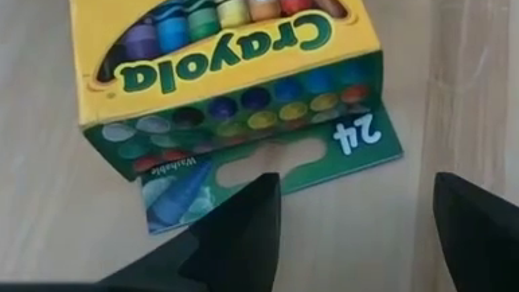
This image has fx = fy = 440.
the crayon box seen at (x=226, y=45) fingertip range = 1.9 in
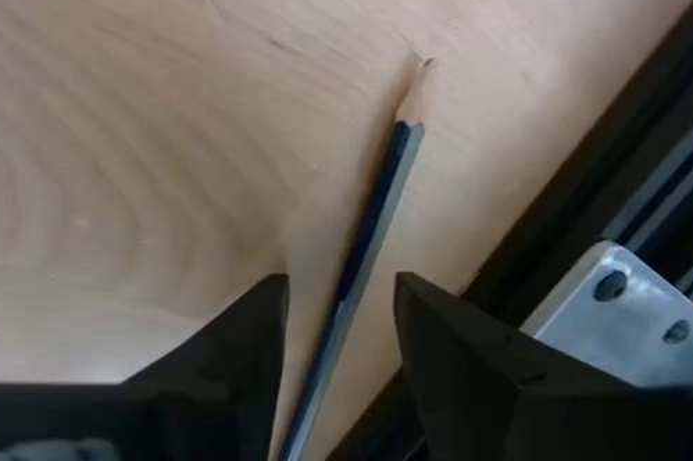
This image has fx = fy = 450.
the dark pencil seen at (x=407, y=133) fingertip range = 1.7 in
